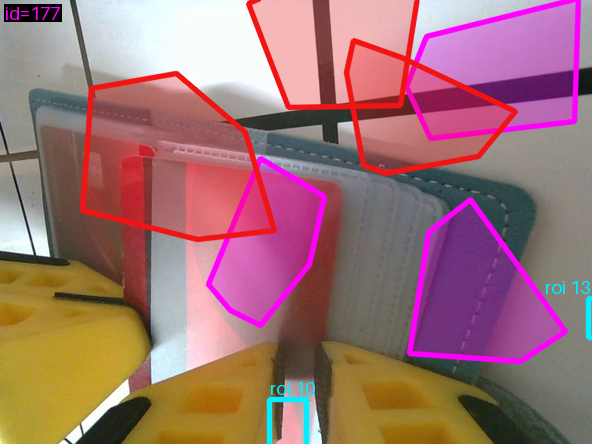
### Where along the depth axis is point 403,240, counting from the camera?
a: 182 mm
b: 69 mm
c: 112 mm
b

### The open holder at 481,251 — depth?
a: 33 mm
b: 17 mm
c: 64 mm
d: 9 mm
c

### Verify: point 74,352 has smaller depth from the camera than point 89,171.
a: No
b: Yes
b

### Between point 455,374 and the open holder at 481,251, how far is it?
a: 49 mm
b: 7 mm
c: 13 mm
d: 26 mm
d

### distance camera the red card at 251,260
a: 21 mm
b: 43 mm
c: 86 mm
c

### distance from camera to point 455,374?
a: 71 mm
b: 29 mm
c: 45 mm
a

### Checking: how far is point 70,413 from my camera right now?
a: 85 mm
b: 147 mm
a

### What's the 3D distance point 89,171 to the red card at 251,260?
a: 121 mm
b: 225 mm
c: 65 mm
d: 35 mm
c

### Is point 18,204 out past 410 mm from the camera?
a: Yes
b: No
b

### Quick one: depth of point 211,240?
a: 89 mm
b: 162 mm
a

